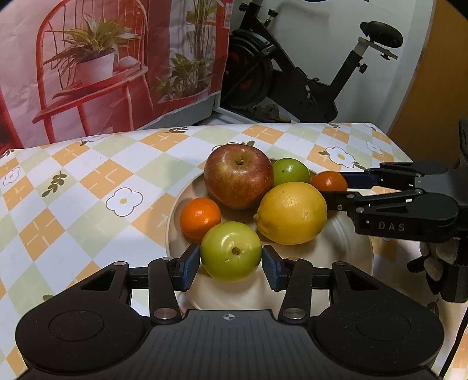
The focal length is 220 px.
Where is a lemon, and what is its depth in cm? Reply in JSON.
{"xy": [291, 214], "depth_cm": 17.1}
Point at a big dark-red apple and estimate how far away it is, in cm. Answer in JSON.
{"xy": [237, 173], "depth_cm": 18.7}
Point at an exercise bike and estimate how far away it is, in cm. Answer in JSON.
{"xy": [251, 78], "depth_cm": 110.5}
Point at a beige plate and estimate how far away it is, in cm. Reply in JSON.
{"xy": [337, 243], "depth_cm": 20.8}
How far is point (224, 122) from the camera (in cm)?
128.4
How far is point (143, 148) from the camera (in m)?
0.291
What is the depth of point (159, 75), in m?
0.759
